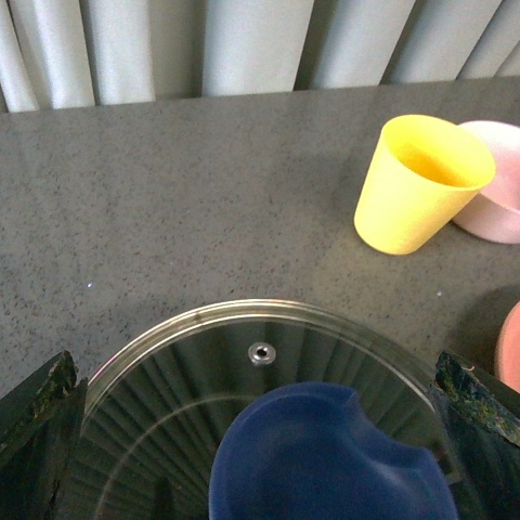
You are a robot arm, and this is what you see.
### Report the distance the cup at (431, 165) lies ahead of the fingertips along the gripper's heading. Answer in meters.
0.239 metres from the fingertips.

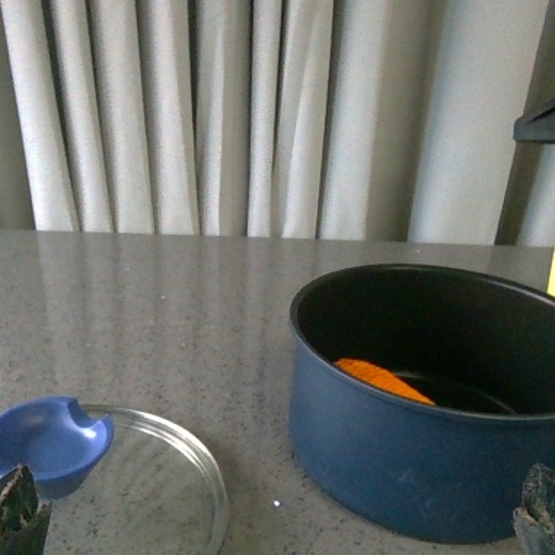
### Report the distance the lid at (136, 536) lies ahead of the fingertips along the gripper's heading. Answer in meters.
0.126 metres from the fingertips.

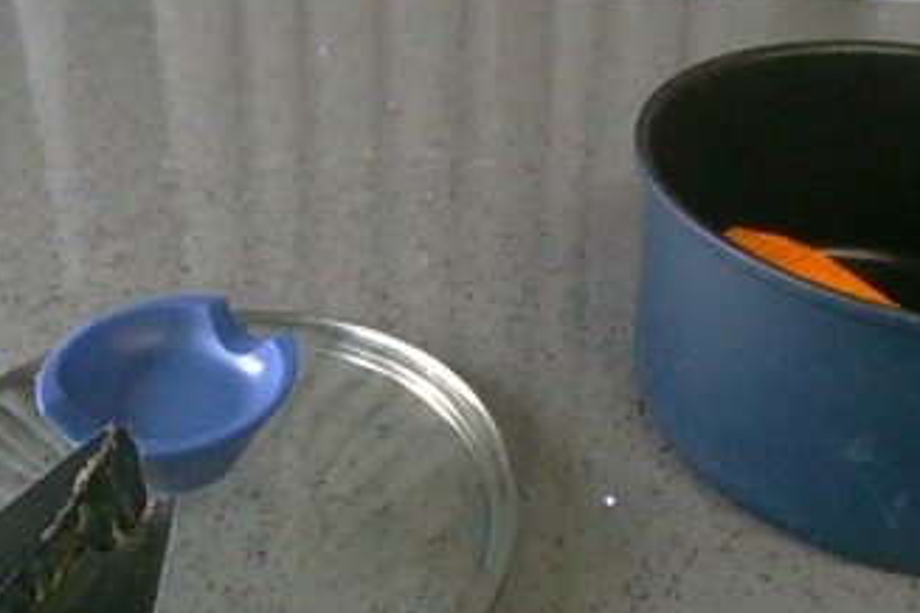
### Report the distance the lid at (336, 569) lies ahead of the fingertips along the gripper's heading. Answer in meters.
0.125 metres from the fingertips.

